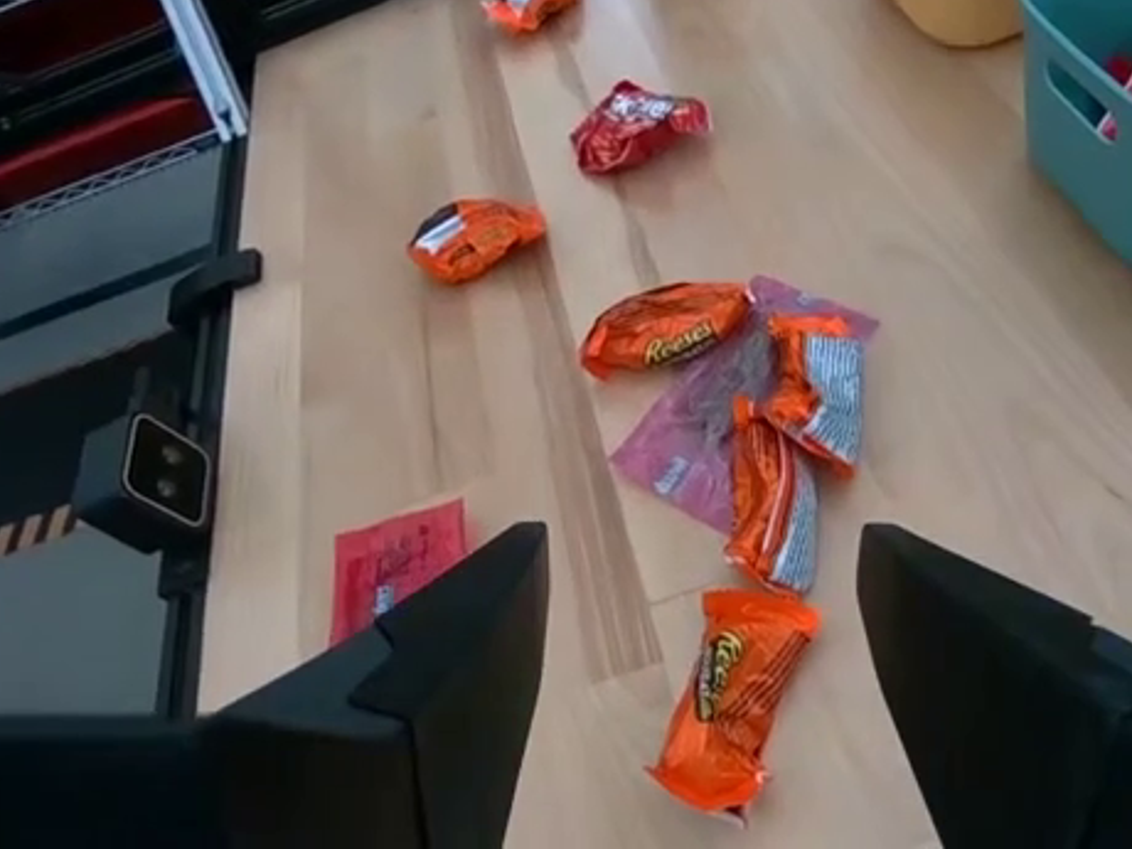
Q: How wide is the orange packet at column 670, row 321, for grasping purposes?
A: Around 3.2 cm
Q: How wide is the orange candy at column 468, row 235, for grasping purposes?
A: Around 5.6 cm
Q: How long is the orange packet at column 670, row 321 from one end to the other?
A: Around 7.3 cm
Q: What is the distance between the red packet at column 402, row 552 and the pinkish packet at column 670, row 456, measured point to point?
A: Around 11.7 cm
Q: distance from camera to the red packet at column 402, row 552?
A: Around 32.8 cm
Q: Estimate the camera's range to the orange candy at column 468, row 235.
A: Around 40.3 cm
